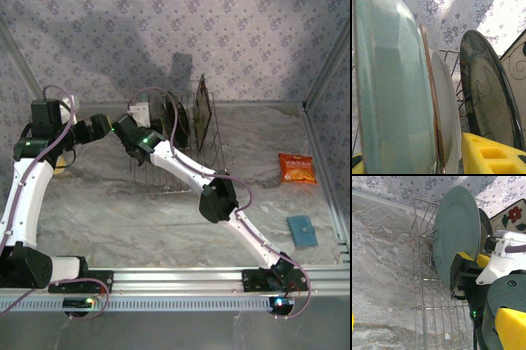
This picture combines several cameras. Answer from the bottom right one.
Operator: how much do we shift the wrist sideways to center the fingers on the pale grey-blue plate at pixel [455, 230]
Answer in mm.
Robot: 71 right
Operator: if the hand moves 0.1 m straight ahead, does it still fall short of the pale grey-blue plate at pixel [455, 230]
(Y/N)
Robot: Y
